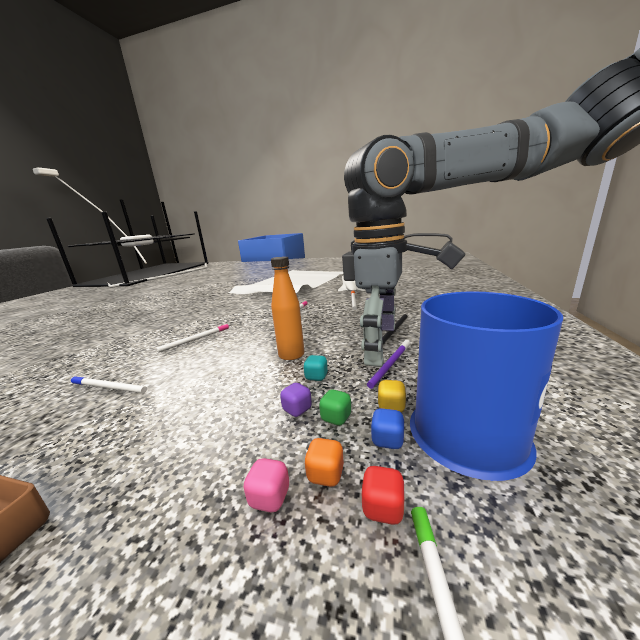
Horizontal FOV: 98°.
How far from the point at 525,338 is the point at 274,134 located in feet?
9.359

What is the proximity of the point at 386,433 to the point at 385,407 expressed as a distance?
0.054m

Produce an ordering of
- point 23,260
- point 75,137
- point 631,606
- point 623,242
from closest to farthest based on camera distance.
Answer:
point 631,606 < point 23,260 < point 623,242 < point 75,137

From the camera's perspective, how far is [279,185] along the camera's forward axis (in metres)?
2.591

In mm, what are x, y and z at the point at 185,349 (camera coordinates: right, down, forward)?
(-250, 55, 514)

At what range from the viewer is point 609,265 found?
81.57 inches

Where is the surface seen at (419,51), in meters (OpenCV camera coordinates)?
(0.722, -1.948, 2.004)

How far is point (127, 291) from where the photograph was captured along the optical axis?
1.057 meters

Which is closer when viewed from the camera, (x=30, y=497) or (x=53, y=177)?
(x=30, y=497)

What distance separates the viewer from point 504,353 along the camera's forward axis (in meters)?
0.191

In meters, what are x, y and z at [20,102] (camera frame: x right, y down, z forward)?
(-2.015, -1.463, 1.858)

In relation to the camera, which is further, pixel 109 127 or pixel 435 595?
pixel 109 127

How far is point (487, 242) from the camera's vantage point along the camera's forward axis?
232.4 cm

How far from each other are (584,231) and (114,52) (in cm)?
423.9

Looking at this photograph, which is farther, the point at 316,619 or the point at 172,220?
the point at 172,220

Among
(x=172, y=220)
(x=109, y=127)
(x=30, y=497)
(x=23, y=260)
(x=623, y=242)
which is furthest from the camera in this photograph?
(x=172, y=220)

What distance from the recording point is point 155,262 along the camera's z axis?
9.587 ft

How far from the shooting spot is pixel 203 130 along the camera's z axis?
2589 mm

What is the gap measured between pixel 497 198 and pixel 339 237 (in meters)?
1.311

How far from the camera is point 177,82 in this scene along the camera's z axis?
8.192 feet

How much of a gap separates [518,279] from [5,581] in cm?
294.3

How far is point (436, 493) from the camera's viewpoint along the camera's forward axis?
21.9 cm

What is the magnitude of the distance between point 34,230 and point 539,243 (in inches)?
149.42
